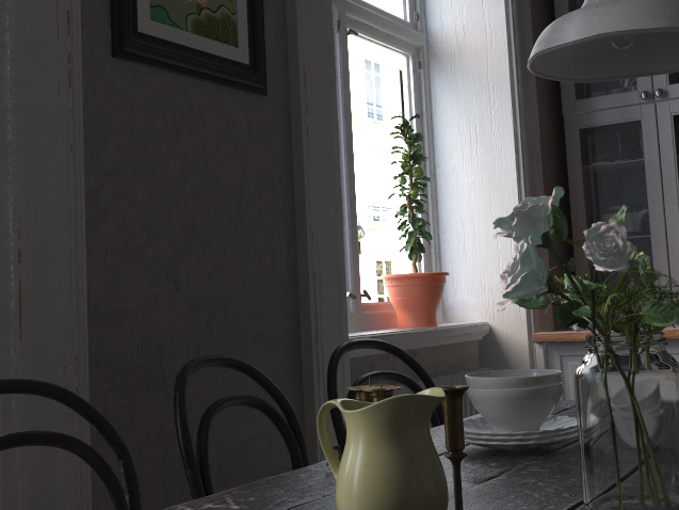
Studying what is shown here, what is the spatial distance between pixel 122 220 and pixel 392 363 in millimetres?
1534

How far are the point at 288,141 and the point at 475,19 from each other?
1733 mm

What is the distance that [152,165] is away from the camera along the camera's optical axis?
6.66 feet

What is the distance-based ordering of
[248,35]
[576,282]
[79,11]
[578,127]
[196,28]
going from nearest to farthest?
1. [576,282]
2. [79,11]
3. [196,28]
4. [248,35]
5. [578,127]

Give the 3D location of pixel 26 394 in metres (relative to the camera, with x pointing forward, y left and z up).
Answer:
(1.53, 0.50, -0.22)

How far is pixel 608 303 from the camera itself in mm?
1178

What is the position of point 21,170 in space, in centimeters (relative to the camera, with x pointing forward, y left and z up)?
(170, 57, 15)

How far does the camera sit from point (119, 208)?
1.94m

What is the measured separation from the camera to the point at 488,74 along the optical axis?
3.86 metres

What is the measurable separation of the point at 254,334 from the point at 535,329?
70.1 inches

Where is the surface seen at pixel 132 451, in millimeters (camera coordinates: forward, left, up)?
(1930, 417, -395)

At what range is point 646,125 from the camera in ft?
12.9

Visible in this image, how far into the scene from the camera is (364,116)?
1063 cm

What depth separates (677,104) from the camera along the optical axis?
387 cm

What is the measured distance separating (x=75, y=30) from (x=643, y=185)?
2792mm

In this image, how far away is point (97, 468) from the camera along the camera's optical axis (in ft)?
5.03

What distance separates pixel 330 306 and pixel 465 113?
5.44 ft

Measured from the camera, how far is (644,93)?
3.92m

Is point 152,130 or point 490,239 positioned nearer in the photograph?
point 152,130

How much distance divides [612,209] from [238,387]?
234cm

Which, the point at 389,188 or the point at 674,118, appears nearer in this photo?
the point at 674,118

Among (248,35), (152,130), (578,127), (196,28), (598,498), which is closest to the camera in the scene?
(598,498)

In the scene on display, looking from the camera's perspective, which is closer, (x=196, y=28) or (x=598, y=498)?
(x=598, y=498)
